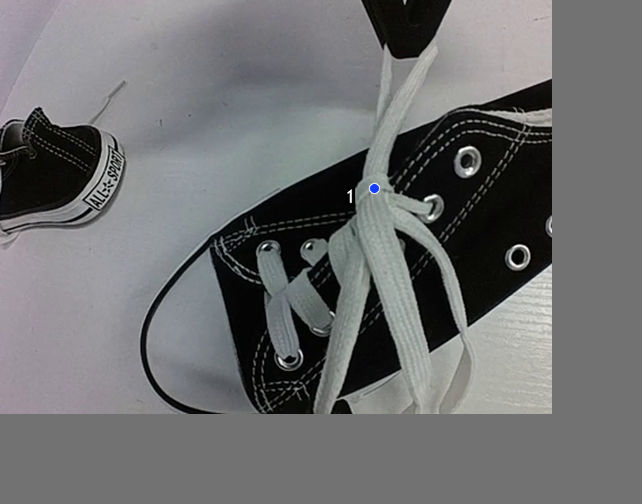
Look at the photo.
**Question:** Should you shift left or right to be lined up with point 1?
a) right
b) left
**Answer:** a

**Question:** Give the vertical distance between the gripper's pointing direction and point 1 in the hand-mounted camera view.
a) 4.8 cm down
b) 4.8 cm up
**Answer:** b

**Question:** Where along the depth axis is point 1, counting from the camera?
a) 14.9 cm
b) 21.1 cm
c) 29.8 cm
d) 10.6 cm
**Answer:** d

